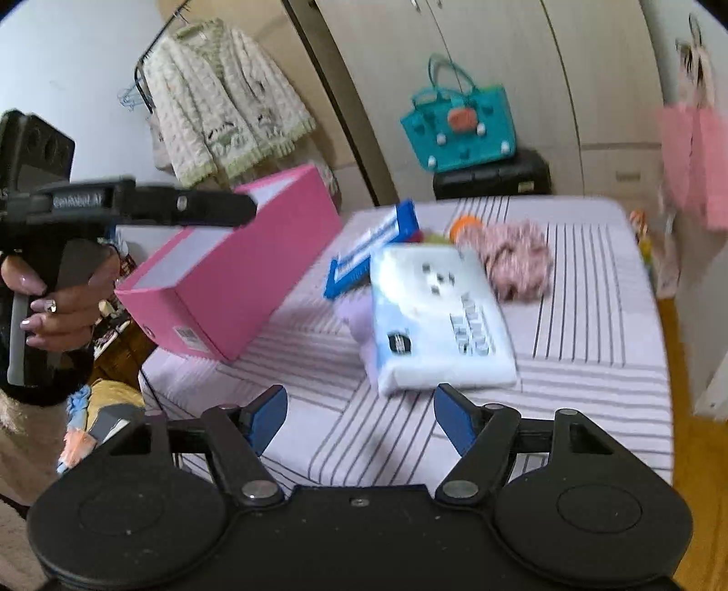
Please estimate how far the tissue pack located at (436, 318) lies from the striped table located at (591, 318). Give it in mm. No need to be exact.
125 millimetres
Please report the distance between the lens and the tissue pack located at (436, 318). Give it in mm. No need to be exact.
215 millimetres
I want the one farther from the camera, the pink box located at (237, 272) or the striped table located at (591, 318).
the pink box
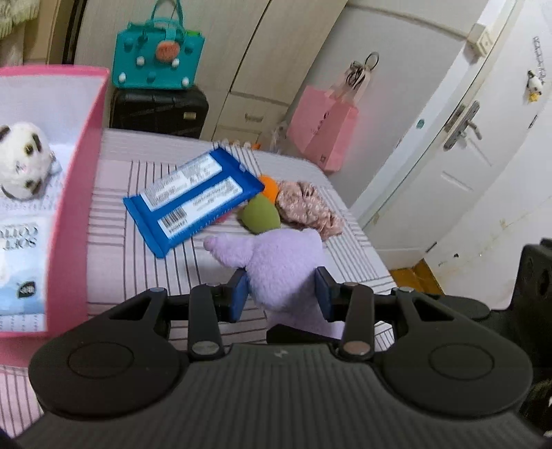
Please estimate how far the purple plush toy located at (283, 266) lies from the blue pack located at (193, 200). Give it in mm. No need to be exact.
145 millimetres
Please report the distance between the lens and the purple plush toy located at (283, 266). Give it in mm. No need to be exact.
146 millimetres
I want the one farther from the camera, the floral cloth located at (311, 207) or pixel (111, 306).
the floral cloth located at (311, 207)
